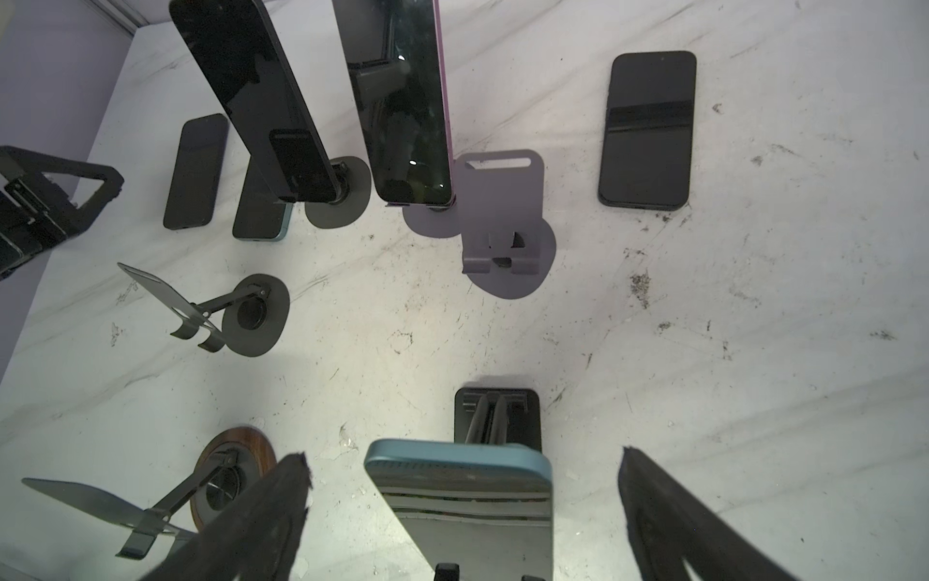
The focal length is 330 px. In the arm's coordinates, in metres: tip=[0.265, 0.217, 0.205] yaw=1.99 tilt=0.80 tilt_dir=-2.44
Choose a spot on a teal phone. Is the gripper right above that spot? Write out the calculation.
Teal phone: at (466, 495)
Spot straight below the gripper: (471, 452)
Offset right in the picture ≈ -0.006 m
Offset up in the picture ≈ -0.017 m
Picture right, in the arm's axes = (cos(yaw), sin(yaw)) = (cos(1.99), sin(1.99)) = (-0.407, 0.913)
Picture up, in the arm's axes = (-sin(yaw), cos(yaw)) = (-0.913, -0.407)
Move = offset right × picture right + offset up × picture up = -0.006 × (-0.407, 0.913) + (-0.017) × (-0.913, -0.407) = (0.018, 0.001) m
Goal = tip + move = (0.265, 0.217) + (0.018, 0.001) = (0.283, 0.218) m
Length of the move = √(0.018² + 0.001²) = 0.018 m
Lined up (within 0.02 m)? 0.018 < 0.02, so yes
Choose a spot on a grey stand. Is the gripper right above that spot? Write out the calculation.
Grey stand: at (508, 238)
Spot straight below the gripper: (471, 452)
Offset right in the picture ≈ 0.006 m
Offset up in the picture ≈ 0.118 m
Picture right, in the arm's axes = (cos(yaw), sin(yaw)) = (cos(1.99), sin(1.99)) = (-0.407, 0.913)
Picture up, in the arm's axes = (-sin(yaw), cos(yaw)) = (-0.913, -0.407)
Move = offset right × picture right + offset up × picture up = 0.006 × (-0.407, 0.913) + 0.118 × (-0.913, -0.407) = (-0.110, -0.043) m
Goal = tip + move = (0.265, 0.217) + (-0.110, -0.043) = (0.155, 0.174) m
Length of the move = √((-0.110)² + (-0.043)²) = 0.118 m
Lined up (within 0.02 m)? 0.118 ≥ 0.02, so no
